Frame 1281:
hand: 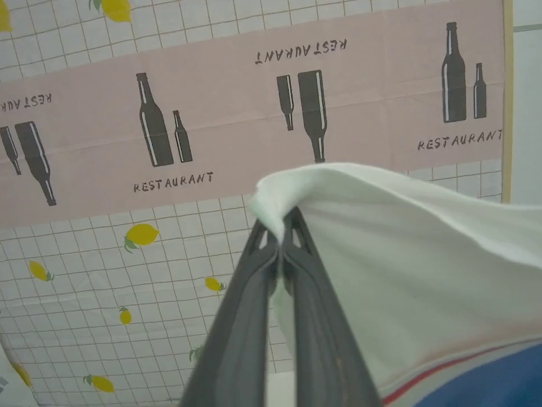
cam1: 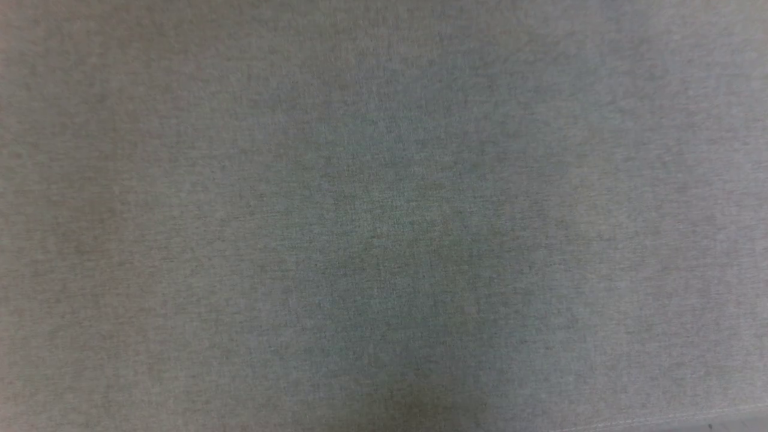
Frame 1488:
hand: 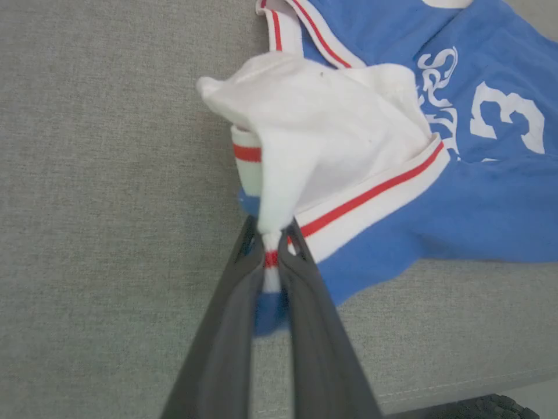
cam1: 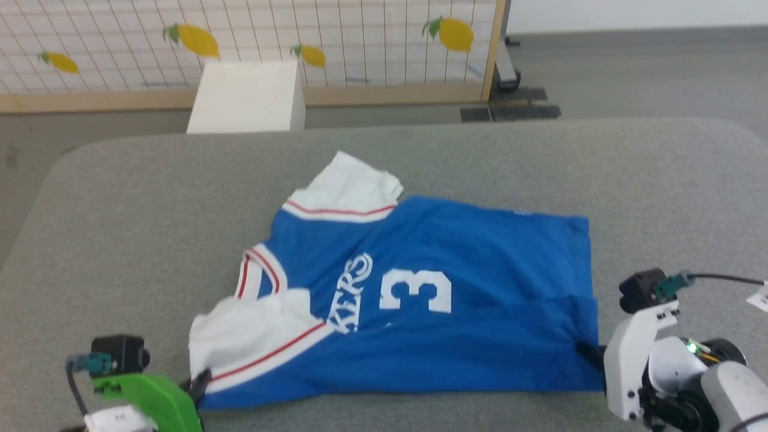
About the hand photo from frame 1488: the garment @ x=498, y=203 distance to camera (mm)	233
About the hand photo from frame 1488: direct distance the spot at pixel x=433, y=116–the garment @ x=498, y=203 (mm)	87
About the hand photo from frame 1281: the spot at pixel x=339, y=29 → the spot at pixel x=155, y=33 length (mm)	316
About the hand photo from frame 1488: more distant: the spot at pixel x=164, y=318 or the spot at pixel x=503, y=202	spot at pixel x=503, y=202
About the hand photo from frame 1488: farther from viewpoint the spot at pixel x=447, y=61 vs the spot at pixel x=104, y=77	spot at pixel x=447, y=61
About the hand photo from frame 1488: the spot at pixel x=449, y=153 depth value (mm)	218
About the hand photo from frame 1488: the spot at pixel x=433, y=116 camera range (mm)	224
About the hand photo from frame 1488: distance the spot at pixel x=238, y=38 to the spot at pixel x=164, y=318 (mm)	182
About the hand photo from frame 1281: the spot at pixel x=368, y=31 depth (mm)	457
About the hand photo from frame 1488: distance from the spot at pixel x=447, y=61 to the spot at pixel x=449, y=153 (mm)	86
